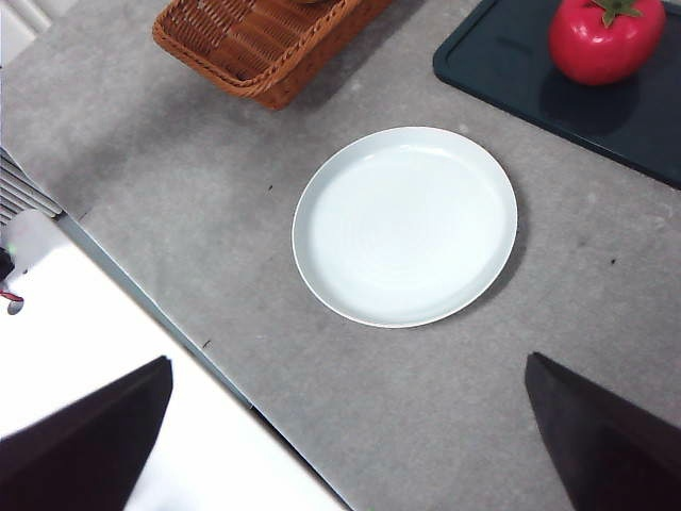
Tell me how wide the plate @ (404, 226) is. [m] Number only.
0.185
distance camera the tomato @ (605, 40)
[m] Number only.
0.364
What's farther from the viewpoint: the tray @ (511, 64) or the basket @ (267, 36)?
basket
